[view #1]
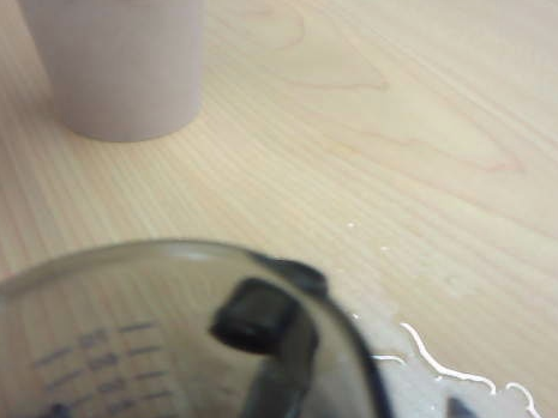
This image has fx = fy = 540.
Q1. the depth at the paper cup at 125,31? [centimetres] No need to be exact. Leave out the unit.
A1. 17

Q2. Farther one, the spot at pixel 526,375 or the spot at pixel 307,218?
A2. spot at pixel 307,218

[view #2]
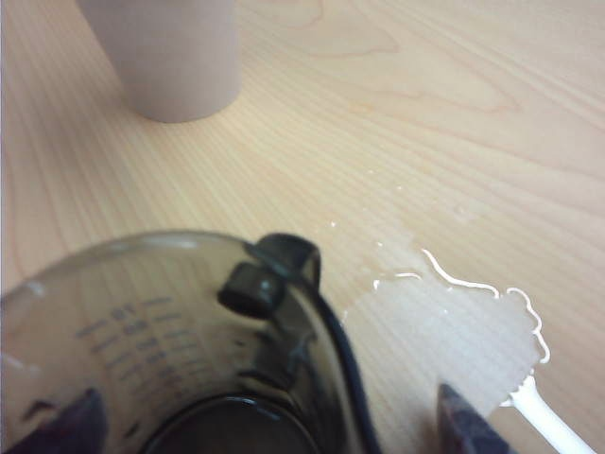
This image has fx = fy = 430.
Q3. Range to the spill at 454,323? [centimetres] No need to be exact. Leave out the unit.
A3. 12

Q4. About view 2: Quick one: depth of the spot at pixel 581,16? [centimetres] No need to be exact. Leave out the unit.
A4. 23

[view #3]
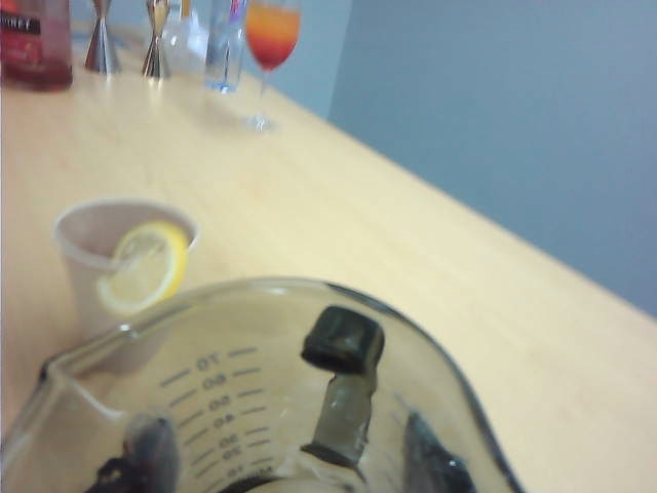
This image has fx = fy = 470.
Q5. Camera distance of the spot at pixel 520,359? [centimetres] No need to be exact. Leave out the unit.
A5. 39

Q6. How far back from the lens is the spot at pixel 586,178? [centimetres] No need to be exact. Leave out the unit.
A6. 144

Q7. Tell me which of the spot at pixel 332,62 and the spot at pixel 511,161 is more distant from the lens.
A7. spot at pixel 332,62

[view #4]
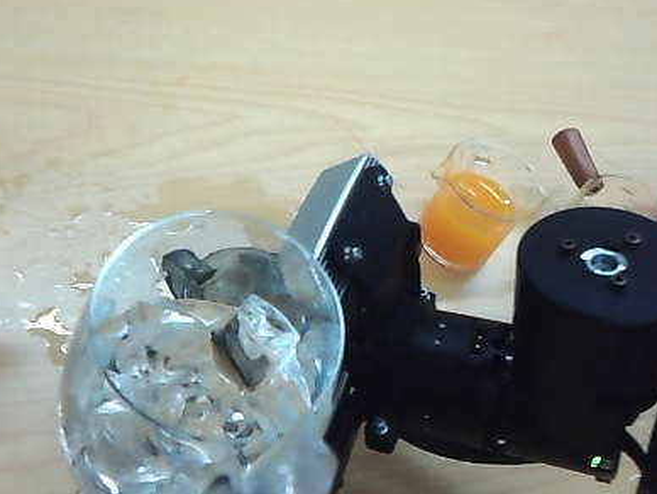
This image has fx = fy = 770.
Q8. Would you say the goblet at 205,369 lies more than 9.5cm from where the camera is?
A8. Yes.

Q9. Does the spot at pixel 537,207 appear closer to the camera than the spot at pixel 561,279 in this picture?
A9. No.

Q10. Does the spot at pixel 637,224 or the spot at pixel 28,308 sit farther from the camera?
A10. spot at pixel 28,308

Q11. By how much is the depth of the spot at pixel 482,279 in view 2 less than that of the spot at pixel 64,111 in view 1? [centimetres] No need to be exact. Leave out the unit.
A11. 7

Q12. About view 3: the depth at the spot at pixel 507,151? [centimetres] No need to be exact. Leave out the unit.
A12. 164

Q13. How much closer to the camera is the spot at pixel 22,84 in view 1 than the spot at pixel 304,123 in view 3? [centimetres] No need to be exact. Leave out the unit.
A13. 58

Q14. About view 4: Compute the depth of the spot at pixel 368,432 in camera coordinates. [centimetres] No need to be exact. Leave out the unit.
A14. 34

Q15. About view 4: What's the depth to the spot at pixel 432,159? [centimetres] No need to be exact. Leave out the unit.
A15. 53

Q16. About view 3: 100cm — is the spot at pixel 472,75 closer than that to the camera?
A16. No.

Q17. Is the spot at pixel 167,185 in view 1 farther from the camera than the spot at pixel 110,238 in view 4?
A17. No.

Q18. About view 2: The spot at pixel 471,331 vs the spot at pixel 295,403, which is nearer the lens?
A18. spot at pixel 295,403

